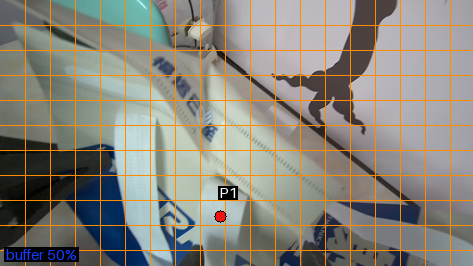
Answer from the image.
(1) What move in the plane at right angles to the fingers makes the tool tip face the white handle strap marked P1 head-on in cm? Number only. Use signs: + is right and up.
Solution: [-1.8, 1.1]
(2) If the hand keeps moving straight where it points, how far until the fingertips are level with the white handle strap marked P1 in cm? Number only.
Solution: 1.4
